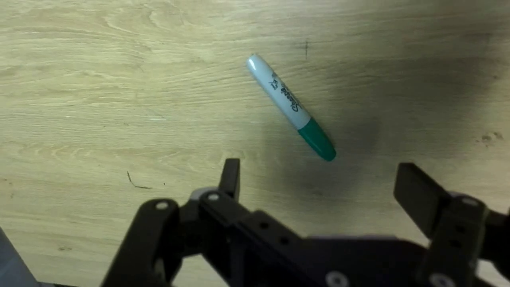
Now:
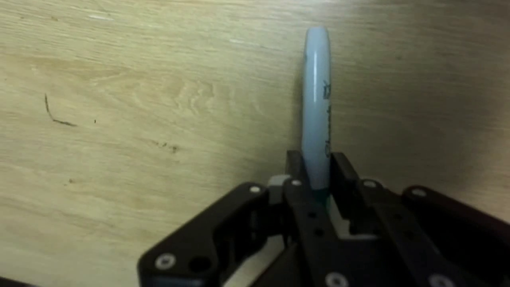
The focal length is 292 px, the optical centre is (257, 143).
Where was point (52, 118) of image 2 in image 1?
[134, 185]
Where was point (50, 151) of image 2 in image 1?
[136, 206]
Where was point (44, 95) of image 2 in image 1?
[126, 171]
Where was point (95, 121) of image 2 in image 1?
[164, 183]
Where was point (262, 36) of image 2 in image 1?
[272, 116]
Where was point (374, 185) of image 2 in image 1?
on the gripper
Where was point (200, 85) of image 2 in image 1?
[234, 153]
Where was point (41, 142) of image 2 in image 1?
[129, 201]
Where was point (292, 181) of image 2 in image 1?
on the gripper
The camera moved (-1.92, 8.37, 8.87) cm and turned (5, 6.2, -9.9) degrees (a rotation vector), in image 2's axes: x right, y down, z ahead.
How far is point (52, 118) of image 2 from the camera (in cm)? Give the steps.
Same point in image 1: (134, 185)
Lens distortion: small
With the camera's turn undone = (134, 185) rotated by (-5, -6.2, 9.9) degrees = (85, 188)
Parallax in y = 188 - 118 = 70 px
Pixels from centre = 188 - 143 = 45 px
Depth = (focal length * move down - pixels from centre * move ahead) / parallax = (292 * 8.37 - 45 * 8.87) / 70 = (2444.04 - 399.15) / 70 = 2044.89 / 70 = 29.2 cm
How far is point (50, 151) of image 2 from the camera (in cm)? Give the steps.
Same point in image 1: (136, 206)
Lens distortion: small
With the camera's turn undone = (136, 206) rotated by (-5, -6.2, 9.9) degrees = (82, 211)
Parallax in y = 211 - 151 = 60 px
Pixels from centre = 211 - 143 = 68 px
Depth = (focal length * move down - pixels from centre * move ahead) / parallax = (292 * 8.37 - 68 * 8.87) / 60 = (2444.04 - 603.16) / 60 = 1840.88 / 60 = 30.7 cm
